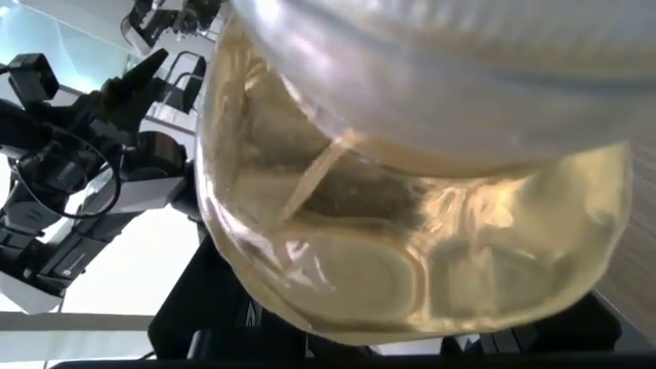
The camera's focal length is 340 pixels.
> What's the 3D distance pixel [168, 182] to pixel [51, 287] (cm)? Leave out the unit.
26.9
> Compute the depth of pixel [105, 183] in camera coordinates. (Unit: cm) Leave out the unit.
43.0
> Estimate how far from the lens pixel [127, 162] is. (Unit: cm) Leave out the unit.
42.8
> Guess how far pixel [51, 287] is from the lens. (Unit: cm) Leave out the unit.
50.2
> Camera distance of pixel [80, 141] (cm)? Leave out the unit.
40.0
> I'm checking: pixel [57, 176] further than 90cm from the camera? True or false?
False
